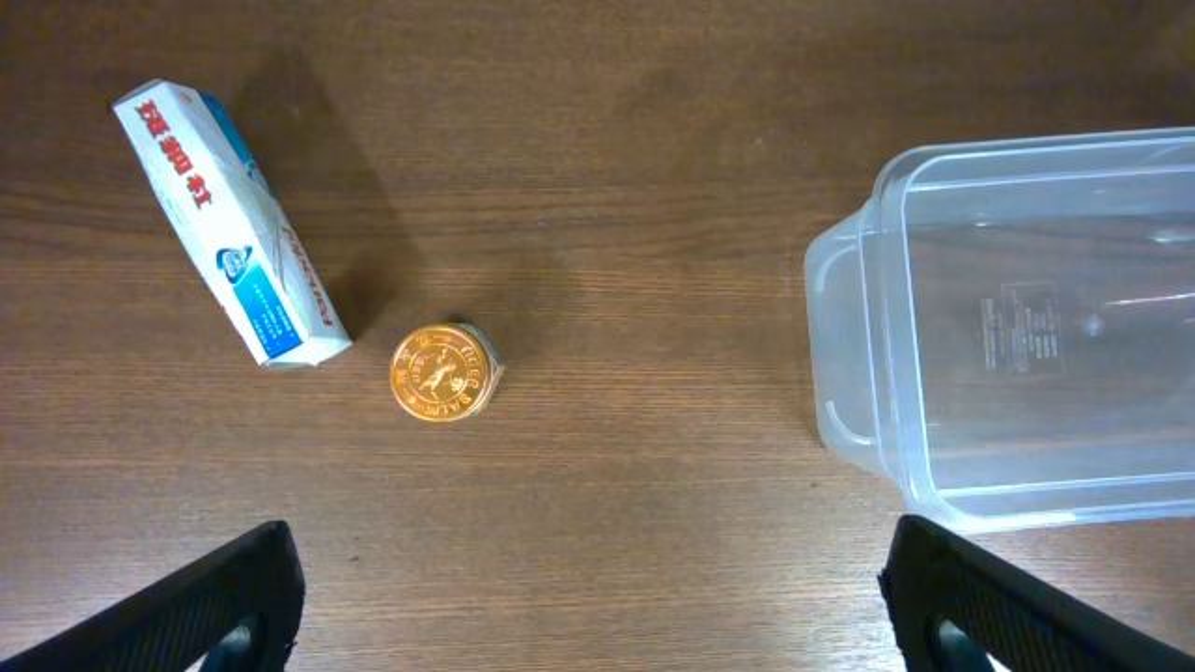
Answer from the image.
Please say whether the small gold round tin near (x=445, y=364) appears left or right of the blue-and-white box near (x=217, y=202) in the photo.
Right
Is the small gold round tin near (x=445, y=364) down or up from the blue-and-white box near (x=217, y=202), going by the image?
Down
Is the blue-and-white box near (x=217, y=202) narrow enough for a 2 centimetres grip? True or false?
False
